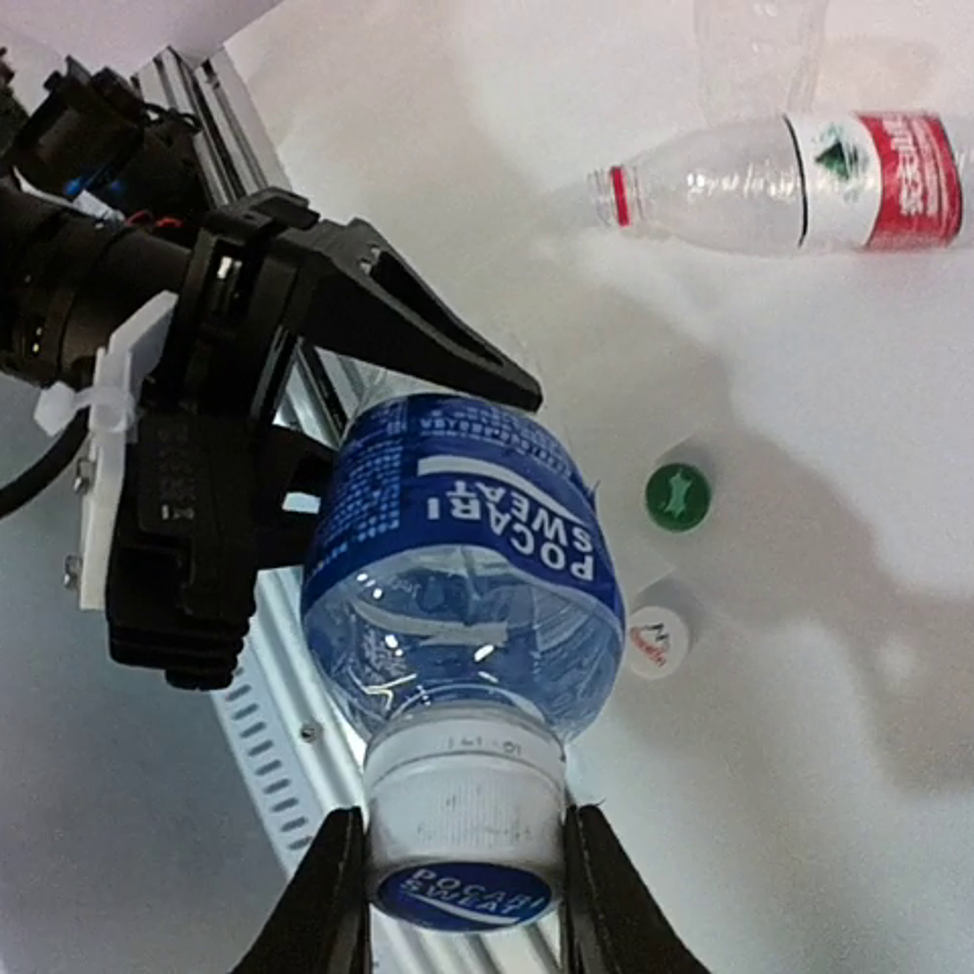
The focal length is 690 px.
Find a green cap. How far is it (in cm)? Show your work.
Location: (680, 496)
Edges: (678, 463), (678, 532)
Span in pixels = 532 - 463 = 69 px
True span ≈ 3.1 cm
Distance from the camera = focal length * true span / span in pixels = 690 * 3.1 / 69 = 31.0 cm
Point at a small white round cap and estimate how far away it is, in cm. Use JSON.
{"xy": [463, 780], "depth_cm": 8.7}
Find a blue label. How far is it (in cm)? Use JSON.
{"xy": [455, 897], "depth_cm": 8.4}
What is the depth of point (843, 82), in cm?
32.0
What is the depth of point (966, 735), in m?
0.238
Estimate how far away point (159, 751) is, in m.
0.369
